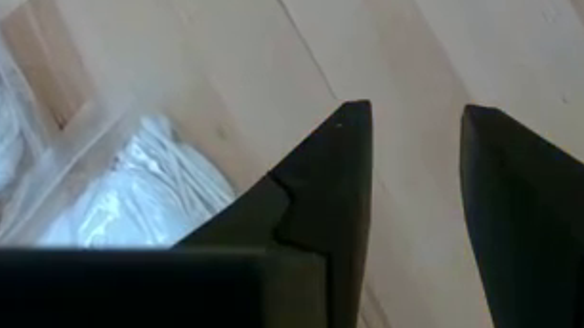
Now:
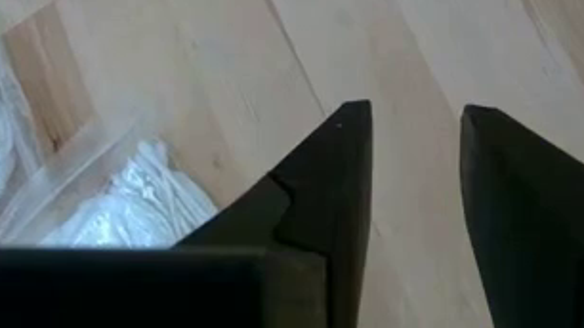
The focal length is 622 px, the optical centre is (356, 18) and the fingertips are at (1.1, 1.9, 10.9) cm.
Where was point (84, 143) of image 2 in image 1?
[88, 123]
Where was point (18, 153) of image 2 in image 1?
[24, 137]
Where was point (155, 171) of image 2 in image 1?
[159, 144]
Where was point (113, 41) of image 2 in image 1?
[108, 19]
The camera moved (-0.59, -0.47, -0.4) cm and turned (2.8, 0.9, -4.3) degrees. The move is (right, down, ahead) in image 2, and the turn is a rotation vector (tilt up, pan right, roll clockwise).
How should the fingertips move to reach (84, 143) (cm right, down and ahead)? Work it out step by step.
Match in image 1: (88, 123)
Lens distortion: small
Without the rotation = (88, 123) rotated by (-2.8, -0.9, 4.3) degrees = (66, 134)
Parallax in x = 66 - 84 = -18 px
Pixels from centre = 66 - 356 = -290 px
Depth = (focal length · move right - pixels from centre · move ahead) / parallax = (622 · (-0.59) - (-290) · (-0.4)) / (-18) = (-366.98 - 116) / (-18) = -482.98 / (-18) = 26.8 cm
Right of the camera = (x - centre x) · depth / focal length = (84 - 356) · 26.8 / 622 = -11.7 cm
Down from the camera = (y - centre y) · depth / focal length = (143 - 18) · 26.8 / 622 = 5.4 cm
From the fingertips = (right, down, depth) - fingertips = (-11.7, 5.4, 26.8) - (1.1, 1.9, 10.9) = (-12.8, 3.5, 15.9) cm
Between the fingers? no
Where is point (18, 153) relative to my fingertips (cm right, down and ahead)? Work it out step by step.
Match in image 1: (24, 137)
Lens distortion: small
Without the rotation = (24, 137) rotated by (-2.8, -0.9, 4.3) degrees = (-1, 144)
Parallax in x = -1 - 18 = -19 px
Pixels from centre = -1 - 356 = -357 px
Depth = (focal length · move right - pixels from centre · move ahead) / parallax = (622 · (-0.59) - (-357) · (-0.4)) / (-19) = (-366.98 - 142.8) / (-19) = -509.78 / (-19) = 26.8 cm
Right of the camera ≈ -14.7 cm
Down from the camera ≈ 5.9 cm
From the fingertips = (right, down, depth) - fingertips = (-14.7, 5.9, 26.8) - (1.1, 1.9, 10.9) = (-15.8, 4.0, 15.9) cm
Between the fingers? no
